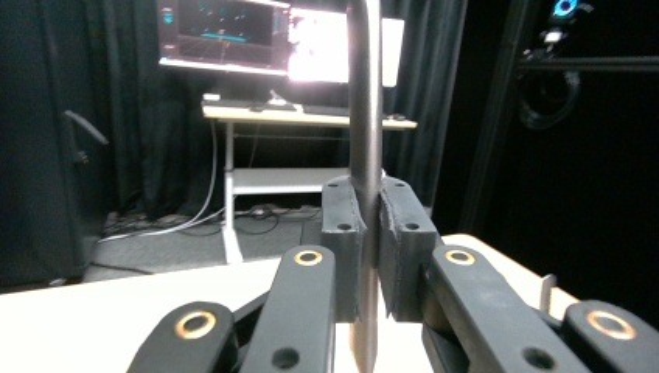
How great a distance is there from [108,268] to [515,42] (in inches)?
77.30

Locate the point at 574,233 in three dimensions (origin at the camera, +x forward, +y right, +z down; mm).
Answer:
(1207, 880, 168)

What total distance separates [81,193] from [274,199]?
3.704 feet

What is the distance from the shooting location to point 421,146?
2.475 meters

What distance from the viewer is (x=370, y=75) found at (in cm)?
9.1

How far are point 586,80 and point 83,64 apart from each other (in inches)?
78.13

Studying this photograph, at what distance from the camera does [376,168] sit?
0.318ft

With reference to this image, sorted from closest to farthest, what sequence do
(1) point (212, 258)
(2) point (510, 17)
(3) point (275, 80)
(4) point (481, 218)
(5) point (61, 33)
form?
(5) point (61, 33), (2) point (510, 17), (4) point (481, 218), (1) point (212, 258), (3) point (275, 80)

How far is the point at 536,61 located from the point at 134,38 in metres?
1.834

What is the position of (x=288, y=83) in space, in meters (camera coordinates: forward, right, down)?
(1.913, -0.238, -0.591)

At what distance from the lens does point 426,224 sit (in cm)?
7.9

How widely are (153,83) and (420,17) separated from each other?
63.02 inches

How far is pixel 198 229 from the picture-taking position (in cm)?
192.4

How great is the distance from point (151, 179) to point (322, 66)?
113.5cm

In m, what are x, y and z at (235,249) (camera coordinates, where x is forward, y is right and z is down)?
(1.698, -0.477, 0.313)

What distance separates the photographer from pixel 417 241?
0.076 meters

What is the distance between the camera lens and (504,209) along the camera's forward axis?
1504 mm

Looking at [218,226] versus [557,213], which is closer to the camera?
[557,213]

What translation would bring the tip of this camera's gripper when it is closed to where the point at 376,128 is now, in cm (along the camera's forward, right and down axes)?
(-1.9, 0.3, -2.4)

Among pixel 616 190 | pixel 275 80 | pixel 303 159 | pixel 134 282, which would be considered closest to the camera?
pixel 134 282

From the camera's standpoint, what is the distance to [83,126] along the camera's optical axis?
120.5 centimetres

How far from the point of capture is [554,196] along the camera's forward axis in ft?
4.209

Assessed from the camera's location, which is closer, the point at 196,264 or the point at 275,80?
the point at 196,264

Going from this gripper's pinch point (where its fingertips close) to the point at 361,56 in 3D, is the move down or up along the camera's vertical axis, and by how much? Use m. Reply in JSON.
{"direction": "up", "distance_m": 0.042}

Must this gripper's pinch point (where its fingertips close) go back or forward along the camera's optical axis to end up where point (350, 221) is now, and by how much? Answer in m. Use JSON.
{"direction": "back", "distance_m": 0.032}

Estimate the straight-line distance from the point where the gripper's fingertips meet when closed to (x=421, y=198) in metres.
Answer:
2.630

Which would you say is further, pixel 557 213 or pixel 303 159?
pixel 303 159
